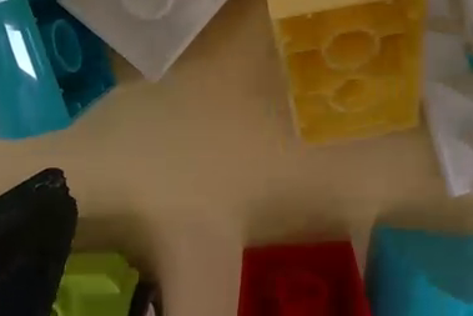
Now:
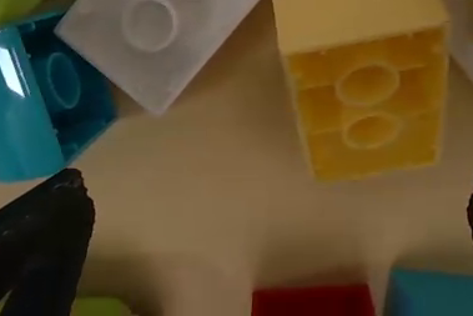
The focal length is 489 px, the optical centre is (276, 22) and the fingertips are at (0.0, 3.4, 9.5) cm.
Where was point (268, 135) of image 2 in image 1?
[258, 102]
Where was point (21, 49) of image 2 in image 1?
[29, 13]
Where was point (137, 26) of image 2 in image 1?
out of view
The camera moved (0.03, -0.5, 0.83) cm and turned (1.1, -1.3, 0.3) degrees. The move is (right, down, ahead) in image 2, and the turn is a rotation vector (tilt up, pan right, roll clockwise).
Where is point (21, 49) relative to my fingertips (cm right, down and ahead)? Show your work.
Same point in image 1: (29, 13)
Lens distortion: small
Corrected for the turn = (29, 13) rotated by (-1.1, 1.3, -0.3) degrees = (43, 24)
Parallax in y = 24 - 49 = -25 px
Pixels from centre = 24 - 22 = 2 px
Depth = (focal length × move down - pixels from centre × move ahead) / parallax = (489 × (-0.5) - 2 × 0.83) / (-25) = (-244.5 - 1.66) / (-25) = -246.16 / (-25) = 9.8 cm
Right of the camera = (x - centre x) × depth / focal length = (21 - 276) × 9.8 / 489 = -5.1 cm
Down from the camera = (y - centre y) × depth / focal length = (49 - 22) × 9.8 / 489 = 0.5 cm
Offset = (right, down, depth) - fingertips = (-5.1, 0.5, 9.8) - (0.0, 3.4, 9.5) = (-5.1, -2.9, 0.3) cm
Between the fingers? no
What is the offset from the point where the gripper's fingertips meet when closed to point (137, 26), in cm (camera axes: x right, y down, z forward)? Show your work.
Same point in image 1: out of view, so can't triangulate
Depth by eye ≈ 11.3 cm
Right of the camera = (x - centre x) × depth / focal length = (137 - 276) × 11.3 / 489 = -3.2 cm
Down from the camera = (y - centre y) × depth / focal length = (26 - 22) × 11.3 / 489 = 0.1 cm
Offset = (right, down, depth) - fingertips = (-3.2, 0.1, 11.3) - (0.0, 3.4, 9.5) = (-3.2, -3.3, 1.8) cm
Between the fingers? no
